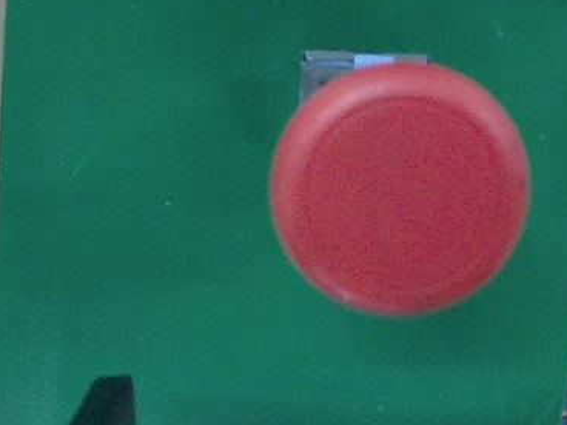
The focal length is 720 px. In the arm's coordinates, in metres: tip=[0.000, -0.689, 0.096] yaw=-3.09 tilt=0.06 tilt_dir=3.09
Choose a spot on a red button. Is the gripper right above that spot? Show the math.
Red button: at (402, 176)
Spot straight below the gripper: (333, 339)
Error right in the image ≈ 0.006 m
Error up in the image ≈ 0.054 m
Image right, in the arm's axes = (cos(yaw), sin(yaw)) = (cos(-3.09), sin(-3.09)) = (-0.999, -0.052)
Image up, in the arm's axes = (-sin(yaw), cos(yaw)) = (0.052, -0.999)
Move = error right · image right + error up · image up = 0.006 · (-0.999, -0.052) + 0.054 · (0.052, -0.999) = (-0.003, -0.054) m
Goal = tip + move = (0.000, -0.689) + (-0.003, -0.054) = (-0.003, -0.743) m
Distance to move = √((-0.003)² + (-0.054)²) = 0.054 m
Lined up (within 0.02 m)? 0.054 ≥ 0.02, so no
